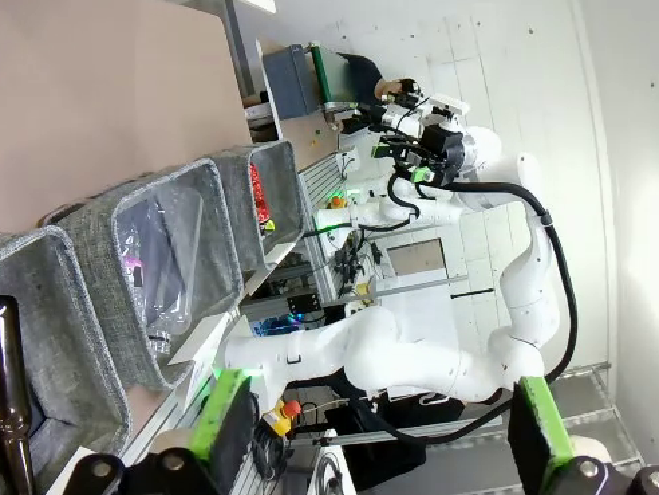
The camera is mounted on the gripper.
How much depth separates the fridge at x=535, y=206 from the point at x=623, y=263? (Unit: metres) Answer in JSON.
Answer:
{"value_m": null}
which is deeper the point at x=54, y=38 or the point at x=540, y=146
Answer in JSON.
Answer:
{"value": "point at x=540, y=146"}
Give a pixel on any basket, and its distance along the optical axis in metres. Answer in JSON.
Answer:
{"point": [279, 168], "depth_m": 1.09}
